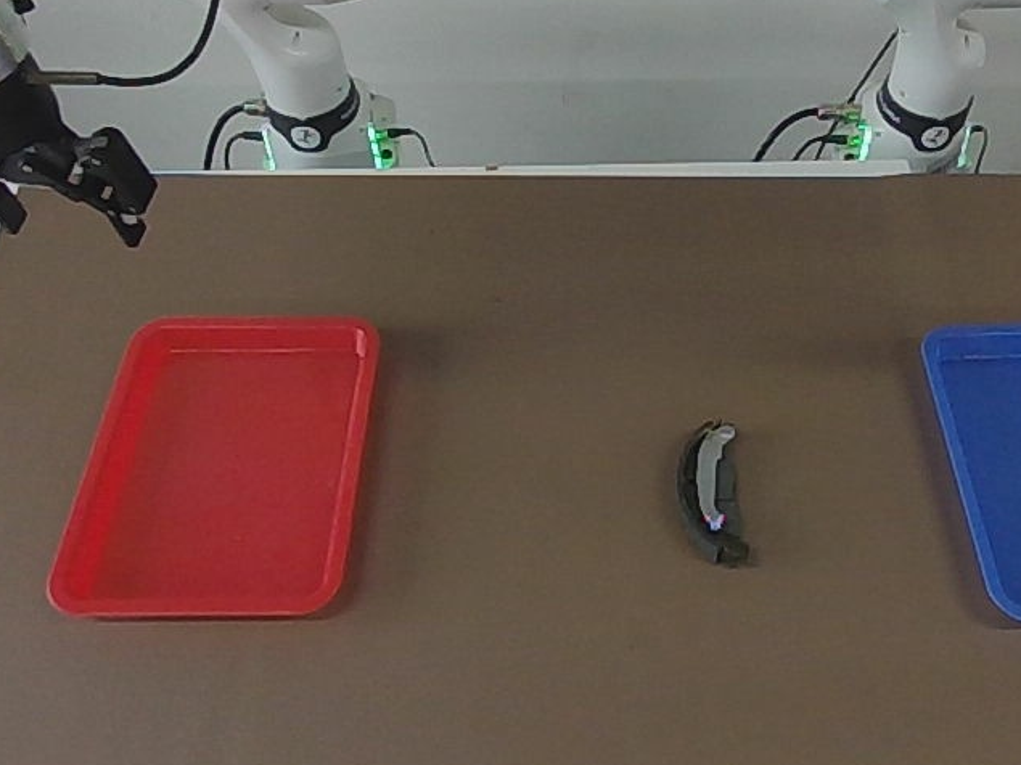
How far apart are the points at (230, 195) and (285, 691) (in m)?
0.631
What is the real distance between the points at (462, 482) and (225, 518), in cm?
22.9
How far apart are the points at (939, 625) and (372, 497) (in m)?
0.556
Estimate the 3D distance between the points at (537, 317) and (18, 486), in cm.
54.8
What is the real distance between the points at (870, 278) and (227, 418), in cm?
73.0
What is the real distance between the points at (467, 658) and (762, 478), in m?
0.338
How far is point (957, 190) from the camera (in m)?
1.240
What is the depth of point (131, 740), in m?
0.840
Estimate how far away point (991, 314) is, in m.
1.126
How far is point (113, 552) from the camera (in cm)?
93.5
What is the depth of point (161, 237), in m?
1.171
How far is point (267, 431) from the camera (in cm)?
101.8
